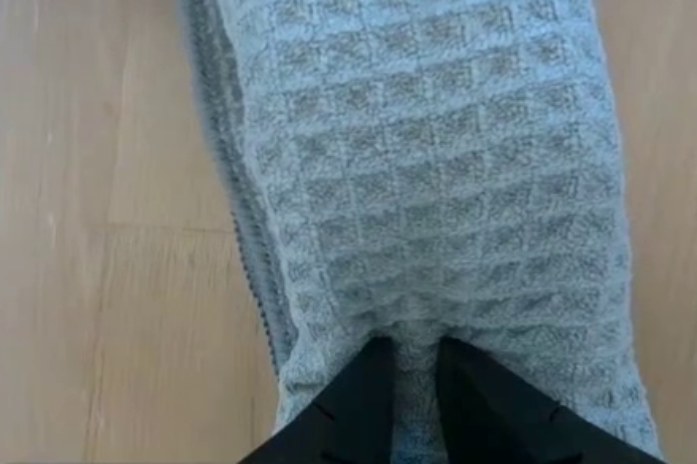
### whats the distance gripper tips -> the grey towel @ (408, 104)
About 5.4 cm from the grey towel.

